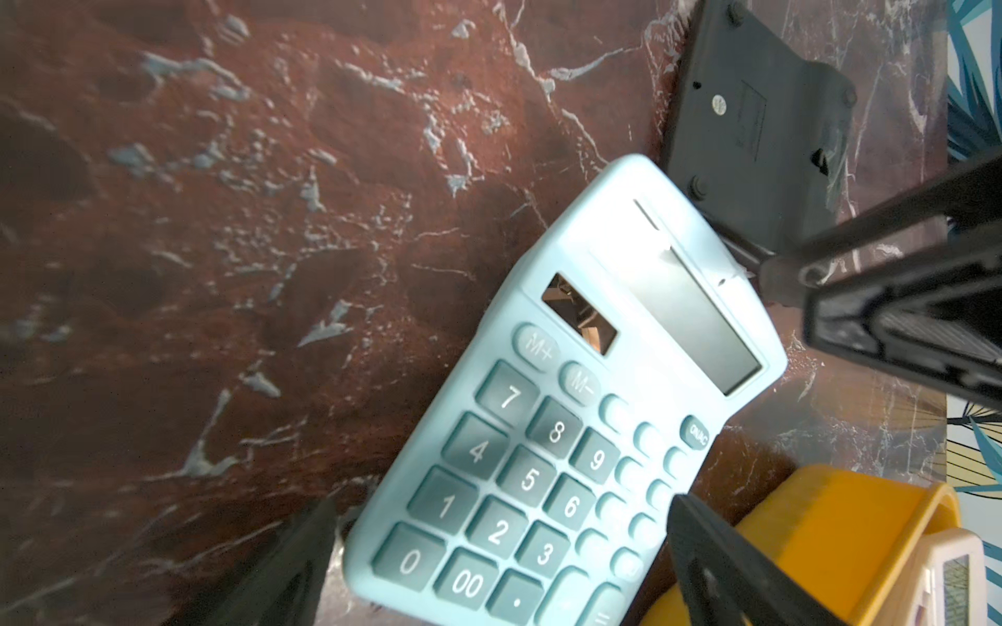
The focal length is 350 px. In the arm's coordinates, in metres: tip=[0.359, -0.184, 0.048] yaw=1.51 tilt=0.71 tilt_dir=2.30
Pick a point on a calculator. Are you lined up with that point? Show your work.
Calculator: pixel (509, 527)
Spot straight below the gripper: (480, 491)
Gap right in the image ~ 0.011 m
Gap up in the image ~ -0.013 m
Image right, in the arm's axes = (cos(yaw), sin(yaw)) = (cos(1.51), sin(1.51)) = (0.061, 0.998)
Image up, in the arm's axes = (-sin(yaw), cos(yaw)) = (-0.998, 0.061)
Move = gap right * image right + gap up * image up = 0.011 * (0.061, 0.998) + (-0.013) * (-0.998, 0.061) = (0.014, 0.010) m
Goal = tip + move = (0.359, -0.184) + (0.014, 0.010) = (0.373, -0.174) m
Length of the move = sqrt(0.014**2 + 0.010**2) = 0.017 m
Lined up (within 0.02 m)? 0.017 < 0.02, so yes
